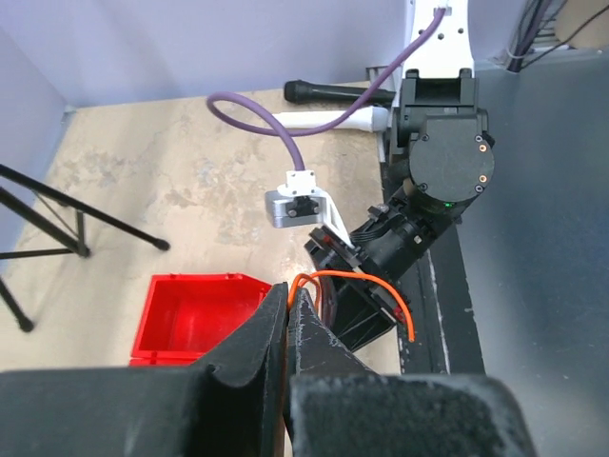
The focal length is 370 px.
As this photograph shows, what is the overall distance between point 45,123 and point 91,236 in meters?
0.353

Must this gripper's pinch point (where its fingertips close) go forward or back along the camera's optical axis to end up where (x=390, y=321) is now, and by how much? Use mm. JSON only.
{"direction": "forward", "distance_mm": 185}

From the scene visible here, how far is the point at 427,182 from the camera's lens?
25.1cm

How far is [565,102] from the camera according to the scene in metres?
0.708

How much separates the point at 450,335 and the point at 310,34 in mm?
629

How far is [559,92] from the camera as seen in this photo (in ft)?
2.371

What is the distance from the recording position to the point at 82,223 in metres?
0.573

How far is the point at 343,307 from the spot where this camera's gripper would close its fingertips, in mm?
190

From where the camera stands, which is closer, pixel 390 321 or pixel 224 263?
pixel 390 321

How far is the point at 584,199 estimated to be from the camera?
0.602m

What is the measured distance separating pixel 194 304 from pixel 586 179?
0.687 metres

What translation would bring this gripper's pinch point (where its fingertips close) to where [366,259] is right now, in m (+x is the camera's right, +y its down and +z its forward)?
(0.053, -0.002, 0.149)

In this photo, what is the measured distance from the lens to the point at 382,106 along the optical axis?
2.437 feet

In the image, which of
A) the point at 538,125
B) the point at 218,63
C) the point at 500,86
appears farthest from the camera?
the point at 218,63

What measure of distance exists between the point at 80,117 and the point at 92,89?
74 millimetres

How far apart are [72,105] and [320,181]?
686 mm

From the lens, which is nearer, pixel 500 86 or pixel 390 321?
pixel 390 321

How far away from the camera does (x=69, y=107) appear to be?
910 millimetres

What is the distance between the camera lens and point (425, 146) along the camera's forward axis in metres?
0.255

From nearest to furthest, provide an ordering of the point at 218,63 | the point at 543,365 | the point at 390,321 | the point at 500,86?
the point at 390,321, the point at 543,365, the point at 500,86, the point at 218,63

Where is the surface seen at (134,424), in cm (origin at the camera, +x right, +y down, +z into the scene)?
(-1.9, 2.1, 4.0)

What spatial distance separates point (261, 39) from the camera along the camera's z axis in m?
0.764

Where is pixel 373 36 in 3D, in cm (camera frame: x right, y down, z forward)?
(12.9, -40.0, 75.7)

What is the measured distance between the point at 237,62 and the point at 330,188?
1.231 ft

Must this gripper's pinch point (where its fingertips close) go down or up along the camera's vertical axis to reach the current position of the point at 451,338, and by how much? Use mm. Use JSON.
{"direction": "down", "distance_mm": 127}

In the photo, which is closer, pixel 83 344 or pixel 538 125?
pixel 83 344

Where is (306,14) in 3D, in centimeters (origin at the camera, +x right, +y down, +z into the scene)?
(-0.7, -42.4, 72.0)
